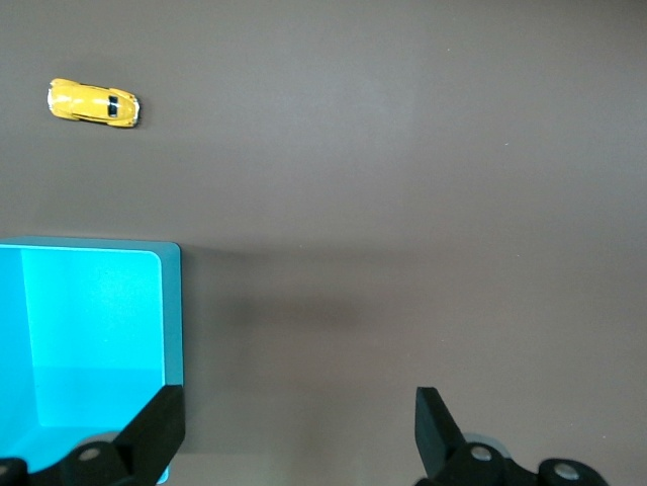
What width must the gripper clear to close on the car?
0.043 m
Compute the depth of the car in camera coordinates.
0.491 m
